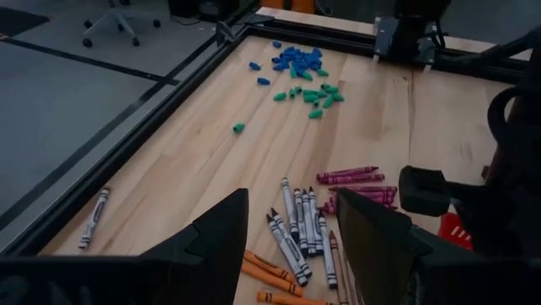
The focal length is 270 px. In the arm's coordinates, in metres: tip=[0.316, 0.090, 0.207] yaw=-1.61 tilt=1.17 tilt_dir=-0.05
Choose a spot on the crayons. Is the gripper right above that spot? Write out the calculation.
Crayons: at (295, 229)
Spot straight below the gripper: below the image
Gap right in the image ≈ 0.020 m
Gap up in the image ≈ 0.109 m
Image right, in the arm's axes = (cos(yaw), sin(yaw)) = (cos(-1.61), sin(-1.61)) = (-0.039, -0.999)
Image up, in the arm's axes = (-sin(yaw), cos(yaw)) = (0.999, -0.039)
Move = gap right × image right + gap up × image up = 0.020 × (-0.039, -0.999) + 0.109 × (0.999, -0.039) = (0.108, -0.024) m
Target = tip + move = (0.316, 0.090) + (0.108, -0.024) = (0.424, 0.066) m
Distance to move = √(0.108² + (-0.024)²) = 0.111 m
Lined up (within 0.02 m)? 0.111 ≥ 0.02, so no
